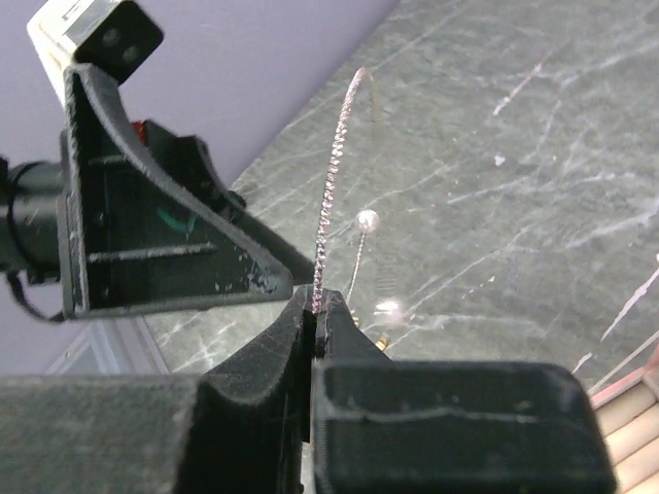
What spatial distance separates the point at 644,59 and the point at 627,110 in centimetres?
6.7

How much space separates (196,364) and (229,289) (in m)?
0.394

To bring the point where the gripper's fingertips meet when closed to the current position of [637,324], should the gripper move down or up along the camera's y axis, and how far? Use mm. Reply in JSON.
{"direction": "down", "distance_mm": 42}

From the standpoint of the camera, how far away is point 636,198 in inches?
15.04

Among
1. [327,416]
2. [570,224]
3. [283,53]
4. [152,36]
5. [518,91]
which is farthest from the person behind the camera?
[283,53]

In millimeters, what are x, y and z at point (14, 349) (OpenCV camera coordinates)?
(-448, 146, 640)

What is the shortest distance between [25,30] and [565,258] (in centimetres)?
58.4

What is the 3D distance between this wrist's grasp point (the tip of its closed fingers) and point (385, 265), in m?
0.333

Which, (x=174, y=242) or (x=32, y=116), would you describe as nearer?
(x=174, y=242)

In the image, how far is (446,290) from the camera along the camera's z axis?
429mm

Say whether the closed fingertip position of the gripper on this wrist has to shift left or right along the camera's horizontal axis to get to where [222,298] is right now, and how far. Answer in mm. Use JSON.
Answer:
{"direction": "left", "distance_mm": 42}

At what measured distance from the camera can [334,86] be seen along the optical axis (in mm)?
666

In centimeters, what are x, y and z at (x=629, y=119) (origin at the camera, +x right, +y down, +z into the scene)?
(28.7, -12.2, 41.7)

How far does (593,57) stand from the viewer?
18.50 inches

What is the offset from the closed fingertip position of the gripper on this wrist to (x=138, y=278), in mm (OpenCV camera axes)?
(-77, -5, 38)

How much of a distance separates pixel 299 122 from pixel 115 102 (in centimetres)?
49.8

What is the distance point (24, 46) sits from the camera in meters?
0.473

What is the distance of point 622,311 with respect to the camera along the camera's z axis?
1.143 feet

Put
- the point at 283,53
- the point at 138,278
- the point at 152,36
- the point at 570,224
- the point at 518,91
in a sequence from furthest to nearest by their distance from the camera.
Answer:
the point at 283,53, the point at 518,91, the point at 570,224, the point at 152,36, the point at 138,278

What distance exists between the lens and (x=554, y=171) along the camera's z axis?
1.416ft

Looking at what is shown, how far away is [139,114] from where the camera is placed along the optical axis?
57.5cm

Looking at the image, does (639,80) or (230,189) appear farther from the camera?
(230,189)

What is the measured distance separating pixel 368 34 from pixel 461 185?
0.366 metres

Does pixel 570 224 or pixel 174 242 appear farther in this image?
pixel 570 224

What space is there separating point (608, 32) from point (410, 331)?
0.391 metres

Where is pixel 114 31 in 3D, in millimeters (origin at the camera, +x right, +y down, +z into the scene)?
(-106, -106, 219)

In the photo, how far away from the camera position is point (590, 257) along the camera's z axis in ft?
1.240
